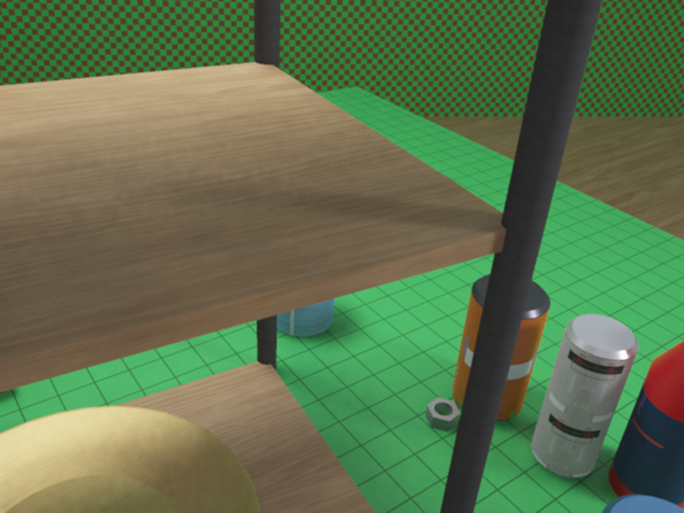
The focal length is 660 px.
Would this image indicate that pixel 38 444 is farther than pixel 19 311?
Yes

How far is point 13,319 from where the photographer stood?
0.216 m

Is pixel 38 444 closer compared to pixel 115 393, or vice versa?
pixel 38 444

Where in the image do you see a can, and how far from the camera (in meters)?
(583, 394), 0.500 meters

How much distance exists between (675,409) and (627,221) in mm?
536

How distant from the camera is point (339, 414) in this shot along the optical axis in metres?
0.595

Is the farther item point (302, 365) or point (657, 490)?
point (302, 365)

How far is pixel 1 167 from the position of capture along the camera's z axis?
0.311 m

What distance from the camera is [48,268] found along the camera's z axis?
24.2 centimetres

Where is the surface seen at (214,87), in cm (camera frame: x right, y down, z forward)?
(-8.3, -10.9, 43.0)

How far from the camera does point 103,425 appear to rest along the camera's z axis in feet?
1.733

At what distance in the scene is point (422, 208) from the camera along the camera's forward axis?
0.989 feet

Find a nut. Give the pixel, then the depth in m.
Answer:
(442, 409), 0.601 m

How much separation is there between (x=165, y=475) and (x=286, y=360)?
0.593 ft

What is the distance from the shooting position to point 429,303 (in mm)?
751

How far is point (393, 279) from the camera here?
268 millimetres

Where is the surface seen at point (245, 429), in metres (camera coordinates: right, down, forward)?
(-0.081, 0.145, 0.558)

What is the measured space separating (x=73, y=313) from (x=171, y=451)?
0.326 m

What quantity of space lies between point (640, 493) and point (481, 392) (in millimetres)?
270
